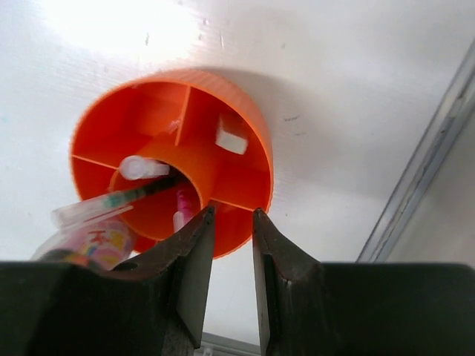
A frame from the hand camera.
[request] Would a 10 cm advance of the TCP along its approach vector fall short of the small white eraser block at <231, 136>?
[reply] no
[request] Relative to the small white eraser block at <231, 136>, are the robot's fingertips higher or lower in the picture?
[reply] lower
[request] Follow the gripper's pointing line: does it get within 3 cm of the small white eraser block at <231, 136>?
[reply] yes
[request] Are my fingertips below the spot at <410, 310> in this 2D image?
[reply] no
